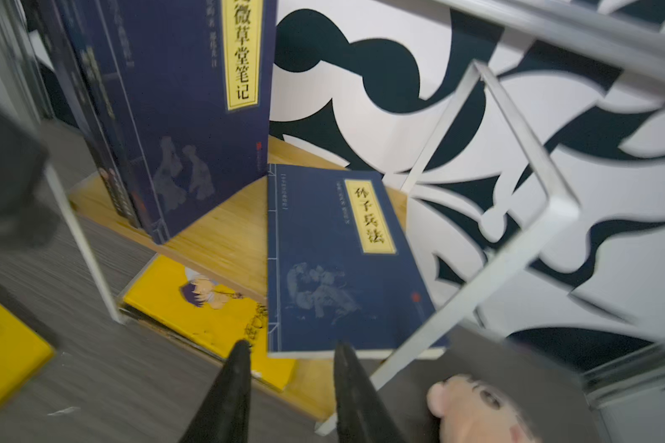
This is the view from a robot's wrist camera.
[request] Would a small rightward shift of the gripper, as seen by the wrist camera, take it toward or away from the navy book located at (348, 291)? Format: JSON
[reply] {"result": "toward"}
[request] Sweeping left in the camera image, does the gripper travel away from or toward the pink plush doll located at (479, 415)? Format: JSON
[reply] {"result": "away from"}
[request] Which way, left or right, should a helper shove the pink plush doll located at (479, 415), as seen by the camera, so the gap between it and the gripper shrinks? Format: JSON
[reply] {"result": "left"}
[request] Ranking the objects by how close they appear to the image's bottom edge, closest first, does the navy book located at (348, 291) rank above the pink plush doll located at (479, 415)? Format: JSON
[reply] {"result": "no"}
